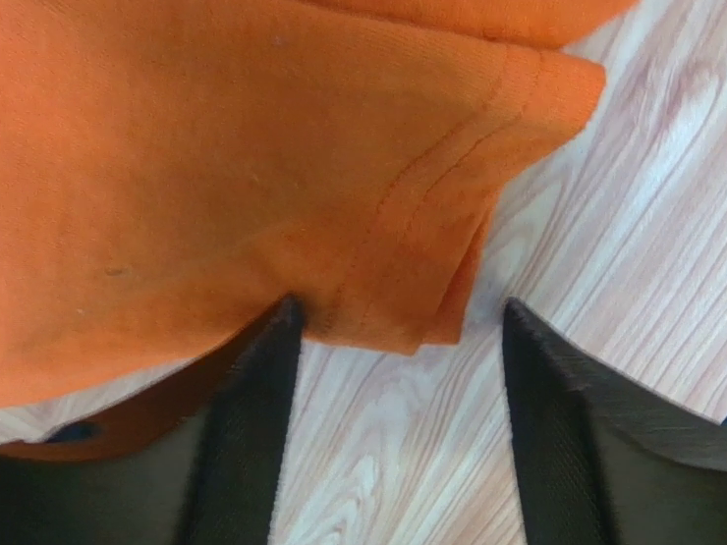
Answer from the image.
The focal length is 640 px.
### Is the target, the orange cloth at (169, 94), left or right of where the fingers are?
The lateral correction needed for the orange cloth at (169, 94) is to the left.

